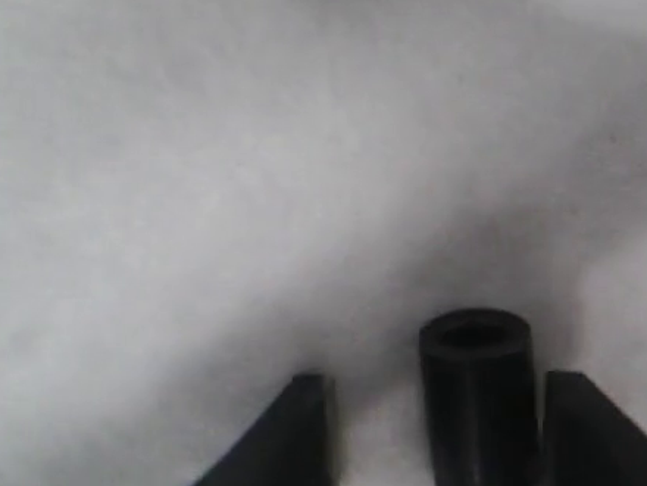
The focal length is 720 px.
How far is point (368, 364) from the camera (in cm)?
12.5
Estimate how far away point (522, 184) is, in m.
0.122
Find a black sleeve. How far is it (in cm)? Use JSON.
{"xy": [478, 448], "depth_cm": 11.1}
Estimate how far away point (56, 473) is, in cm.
11.9
